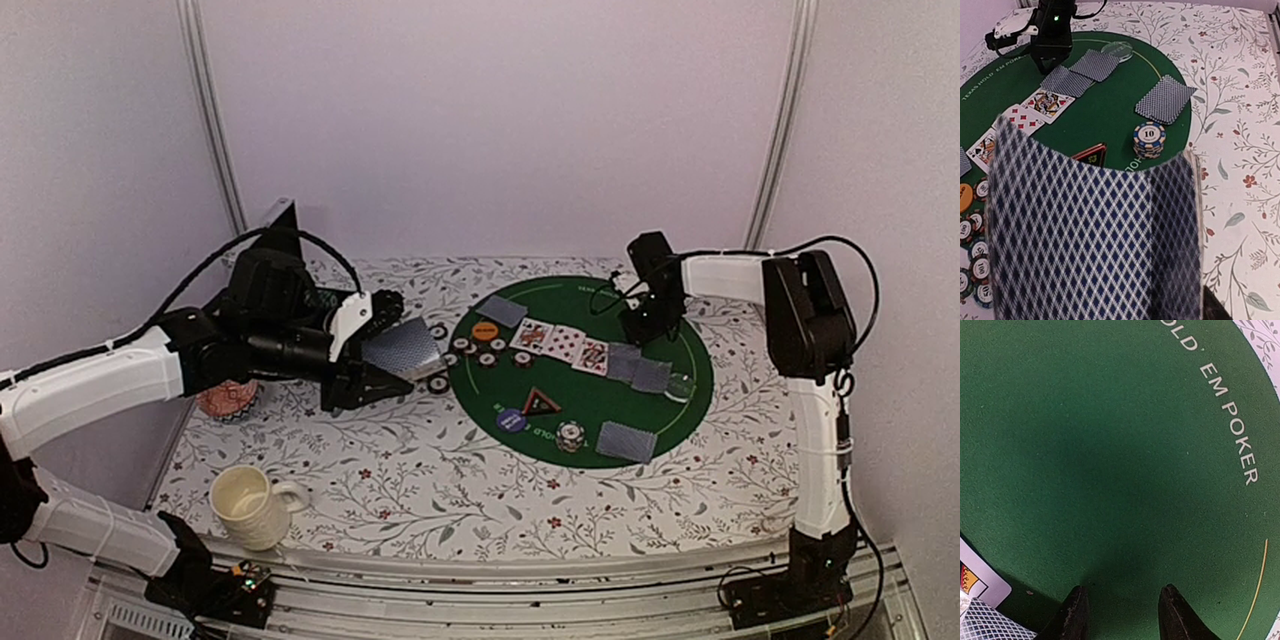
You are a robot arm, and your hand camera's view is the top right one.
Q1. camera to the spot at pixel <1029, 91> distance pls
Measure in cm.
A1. Approximately 49.2 cm.

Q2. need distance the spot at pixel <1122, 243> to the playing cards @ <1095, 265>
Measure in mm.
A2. Approximately 11 mm.

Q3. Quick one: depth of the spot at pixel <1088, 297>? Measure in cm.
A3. Approximately 6.8 cm.

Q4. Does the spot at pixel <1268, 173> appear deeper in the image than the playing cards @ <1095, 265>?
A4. Yes.

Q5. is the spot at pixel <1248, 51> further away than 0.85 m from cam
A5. No.

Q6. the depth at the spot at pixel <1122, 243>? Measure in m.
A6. Approximately 0.079 m.

